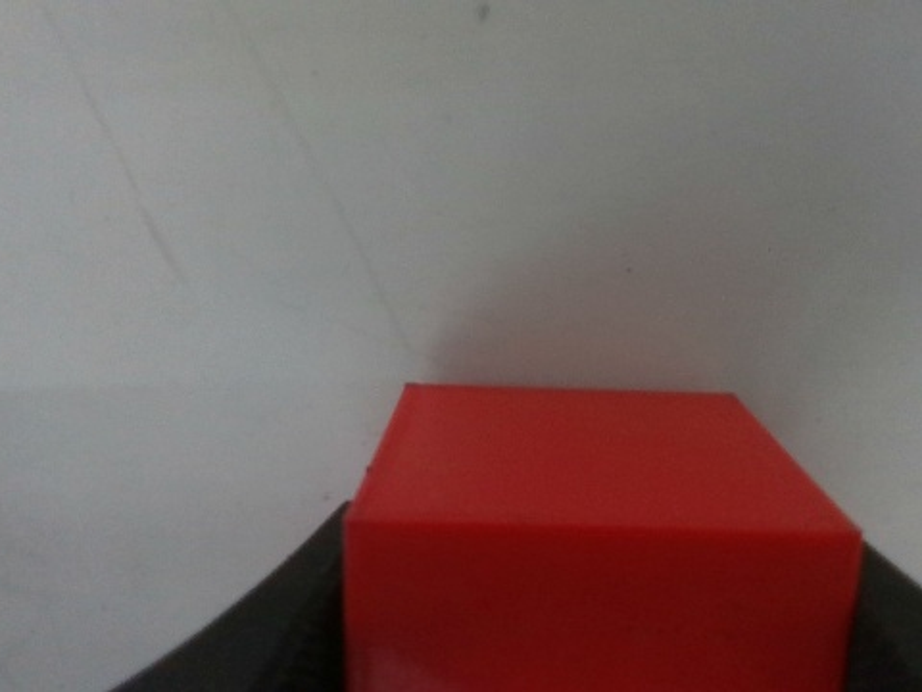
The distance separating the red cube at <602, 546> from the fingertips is 3.3cm.
